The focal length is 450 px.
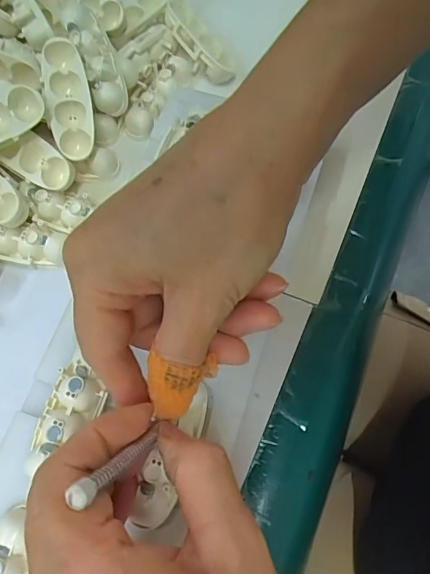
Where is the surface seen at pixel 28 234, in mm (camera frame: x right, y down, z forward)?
(-102, -28, 244)

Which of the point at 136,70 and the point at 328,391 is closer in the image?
the point at 328,391

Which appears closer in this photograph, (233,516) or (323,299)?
(233,516)

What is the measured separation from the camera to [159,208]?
134mm

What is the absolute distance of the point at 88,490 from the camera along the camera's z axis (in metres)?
0.13

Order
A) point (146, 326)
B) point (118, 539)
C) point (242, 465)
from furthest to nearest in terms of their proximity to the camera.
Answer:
point (242, 465) > point (146, 326) > point (118, 539)

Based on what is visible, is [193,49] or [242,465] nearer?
[242,465]

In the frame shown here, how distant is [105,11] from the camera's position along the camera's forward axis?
28.1cm

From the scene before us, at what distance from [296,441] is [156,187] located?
14.6cm

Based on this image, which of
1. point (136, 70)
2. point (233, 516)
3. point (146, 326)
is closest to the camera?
point (233, 516)

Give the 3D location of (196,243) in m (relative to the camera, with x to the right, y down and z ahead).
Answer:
(-0.006, -0.013, 0.135)

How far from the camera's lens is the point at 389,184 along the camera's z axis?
274 millimetres

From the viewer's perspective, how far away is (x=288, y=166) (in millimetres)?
133

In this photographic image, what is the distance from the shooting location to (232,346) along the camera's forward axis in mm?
174

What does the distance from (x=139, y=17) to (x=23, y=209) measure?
15.7cm

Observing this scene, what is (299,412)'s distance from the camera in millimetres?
223

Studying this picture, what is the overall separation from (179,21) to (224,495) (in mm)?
273

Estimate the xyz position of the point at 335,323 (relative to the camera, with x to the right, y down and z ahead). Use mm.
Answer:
(65, 20, 241)

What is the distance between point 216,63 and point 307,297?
0.16 meters

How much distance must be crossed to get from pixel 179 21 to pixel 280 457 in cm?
26.4

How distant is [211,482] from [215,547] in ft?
0.06

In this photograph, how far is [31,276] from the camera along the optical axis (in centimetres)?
25.0

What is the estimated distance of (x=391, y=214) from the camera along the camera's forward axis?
0.27 m
